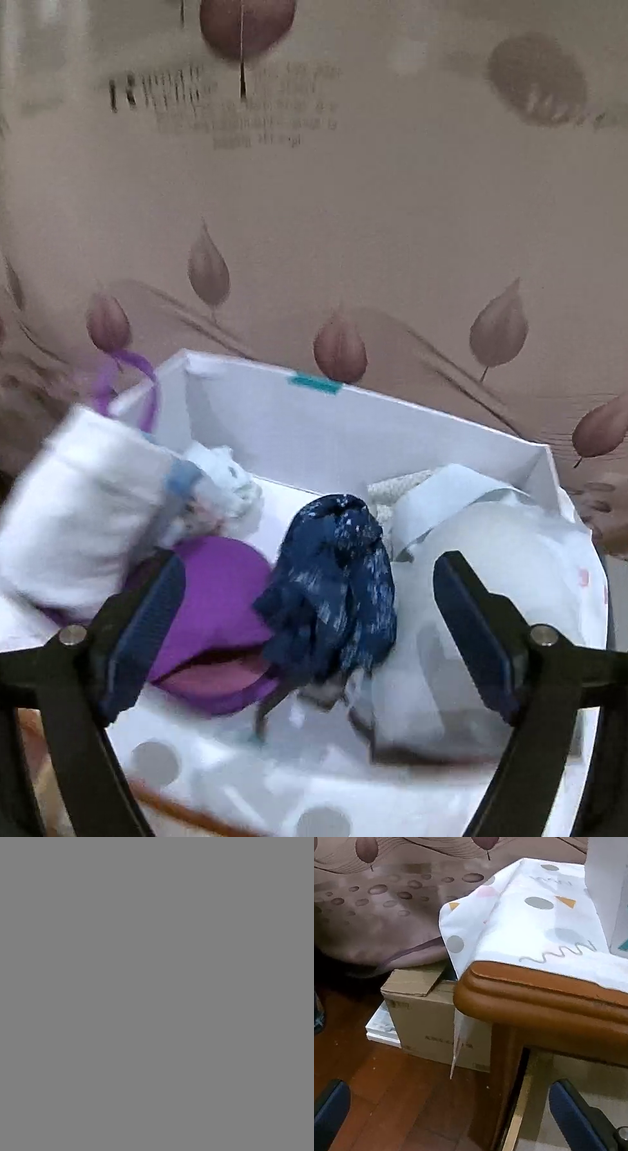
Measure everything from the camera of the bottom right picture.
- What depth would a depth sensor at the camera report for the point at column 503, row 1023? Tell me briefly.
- 15.8 cm.
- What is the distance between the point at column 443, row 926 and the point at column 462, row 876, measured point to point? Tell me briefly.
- My estimate is 13.3 cm.
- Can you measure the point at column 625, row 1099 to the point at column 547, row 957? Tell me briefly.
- About 28.0 cm.
